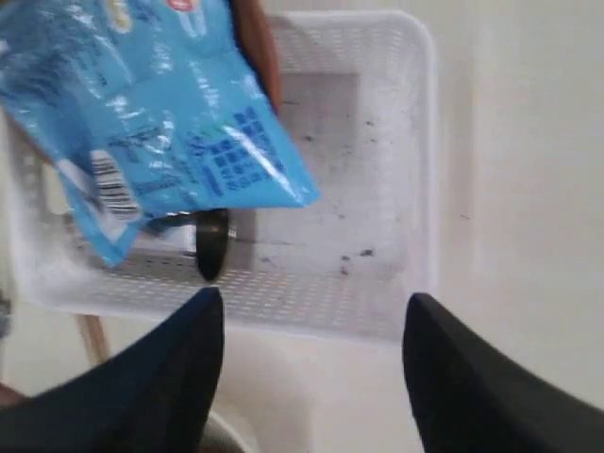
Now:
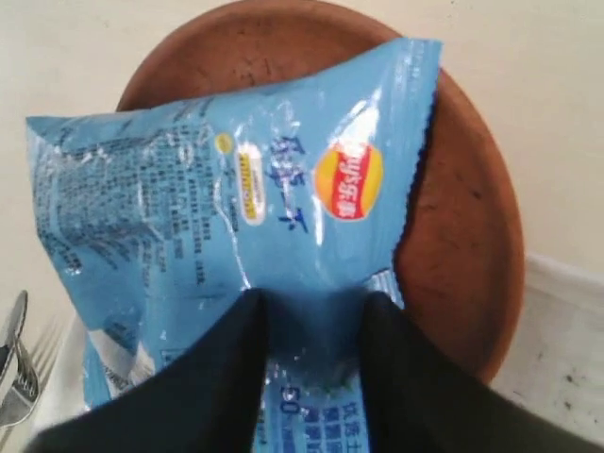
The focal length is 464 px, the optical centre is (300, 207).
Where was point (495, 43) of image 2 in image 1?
out of view
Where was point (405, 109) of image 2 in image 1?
out of view
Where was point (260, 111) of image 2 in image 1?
out of view
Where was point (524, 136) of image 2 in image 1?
out of view
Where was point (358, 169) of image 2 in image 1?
out of view
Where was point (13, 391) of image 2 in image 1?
out of view
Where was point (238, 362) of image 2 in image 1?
on the gripper
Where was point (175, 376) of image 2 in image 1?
on the gripper
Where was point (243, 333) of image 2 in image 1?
on the gripper
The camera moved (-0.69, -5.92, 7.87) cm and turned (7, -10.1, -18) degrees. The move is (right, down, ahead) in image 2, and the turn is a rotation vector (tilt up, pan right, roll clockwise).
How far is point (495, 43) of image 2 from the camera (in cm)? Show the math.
In image 1: out of view, so can't triangulate
Depth by eye ≈ 22.6 cm
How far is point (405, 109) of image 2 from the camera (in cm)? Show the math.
In image 1: out of view, so can't triangulate
Depth by eye ≈ 12.1 cm
